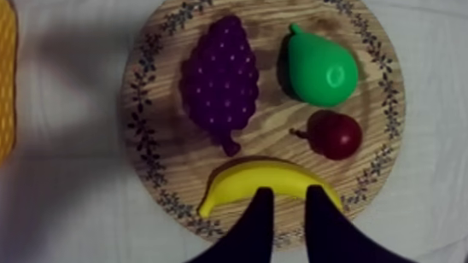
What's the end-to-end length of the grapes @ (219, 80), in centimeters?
It's 12.8 cm long.
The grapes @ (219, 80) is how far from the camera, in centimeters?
Roughly 30.8 cm.
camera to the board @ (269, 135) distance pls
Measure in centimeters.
Depth: 36.7 cm.
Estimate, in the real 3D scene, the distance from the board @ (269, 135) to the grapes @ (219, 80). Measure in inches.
I get 3.6 in.
